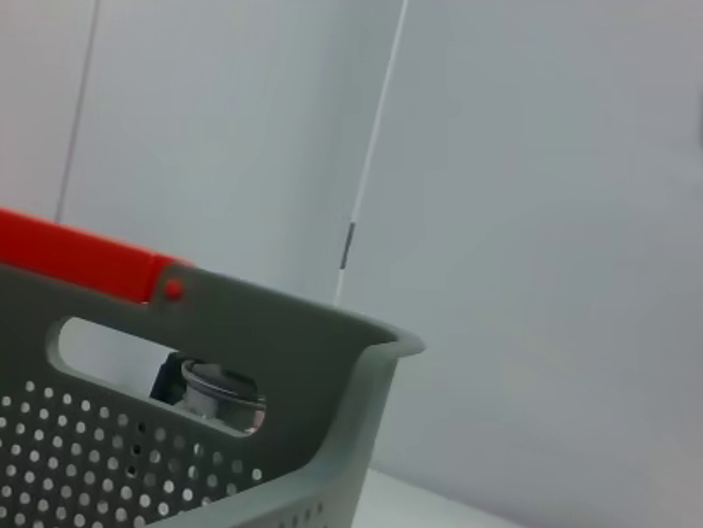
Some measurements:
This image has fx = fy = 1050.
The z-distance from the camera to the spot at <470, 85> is 91 cm.
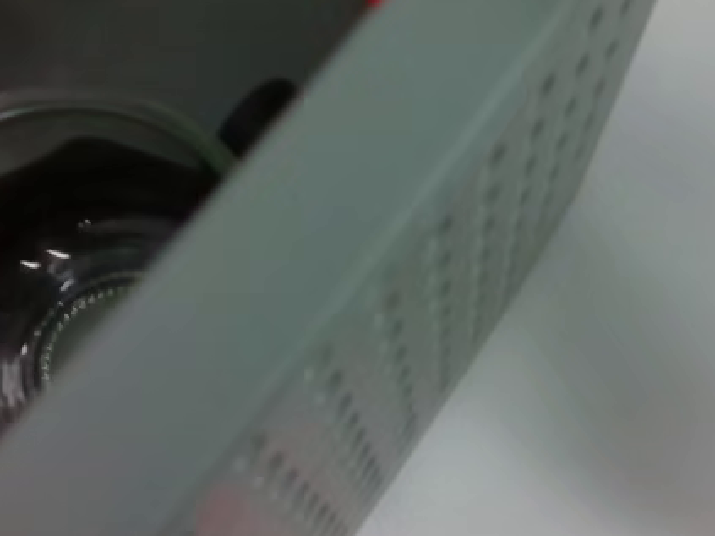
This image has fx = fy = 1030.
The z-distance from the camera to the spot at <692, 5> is 24 cm.
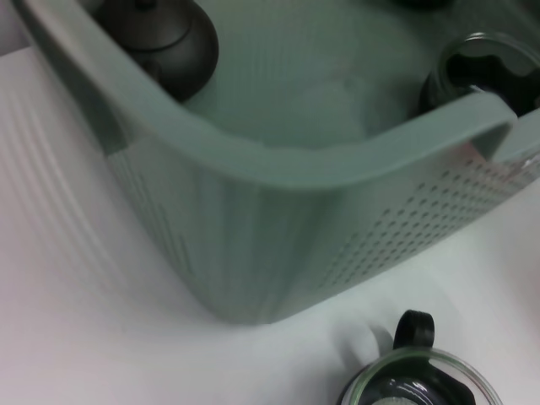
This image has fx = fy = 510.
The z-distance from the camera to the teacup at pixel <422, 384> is 26 cm.
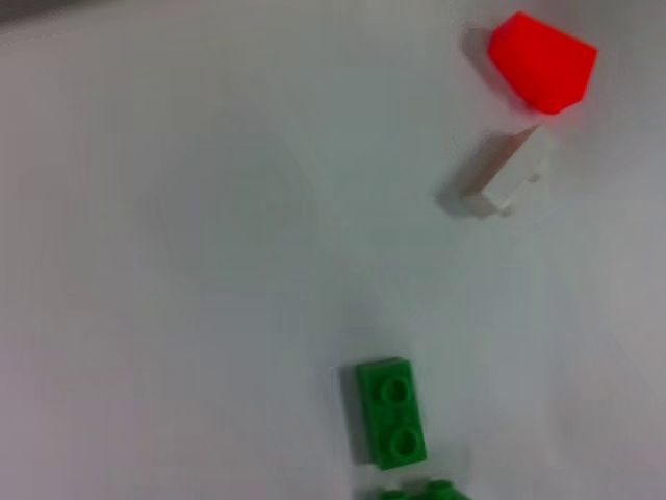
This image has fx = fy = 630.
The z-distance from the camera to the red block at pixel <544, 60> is 21 cm.
